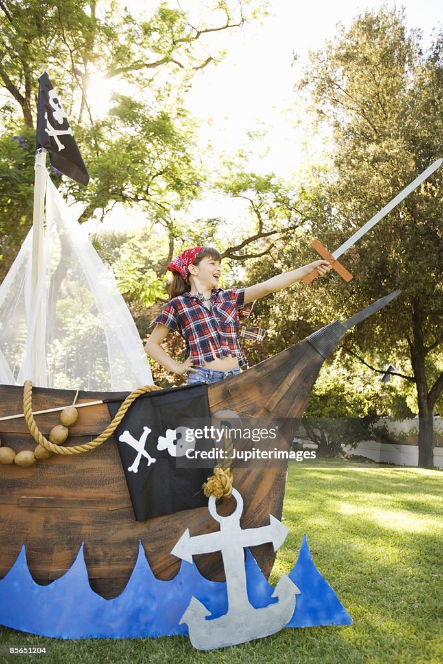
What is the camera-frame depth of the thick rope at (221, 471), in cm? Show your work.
Edges: (228, 430), (204, 494)
True size across the view ≈ 24.9 cm
Apparent size = sqrt((228 - 204)^2 + (494 - 430)^2) = 68 px
Focal length ≈ 540 px
Distance from the camera = focal length * true size / apparent size = 540 * 24.9 / 68 = 197.7 cm
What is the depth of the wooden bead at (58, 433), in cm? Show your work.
Edges: (59, 424), (59, 445)
True size across the view ≈ 7.5 cm
Apparent size = 445 - 424 = 21 px
Distance from the camera = focal length * true size / apparent size = 540 * 7.5 / 21 = 192.9 cm
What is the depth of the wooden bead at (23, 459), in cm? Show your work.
Edges: (13, 459), (35, 459)
True size across the view ≈ 8.1 cm
Apparent size = 35 - 13 = 22 px
Distance from the camera = focal length * true size / apparent size = 540 * 8.1 / 22 = 198.8 cm
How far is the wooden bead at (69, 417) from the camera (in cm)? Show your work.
Edges: (68, 406), (68, 427)
True size across the view ≈ 7.9 cm
Apparent size = 427 - 406 = 21 px
Distance from the camera = focal length * true size / apparent size = 540 * 7.9 / 21 = 203.1 cm
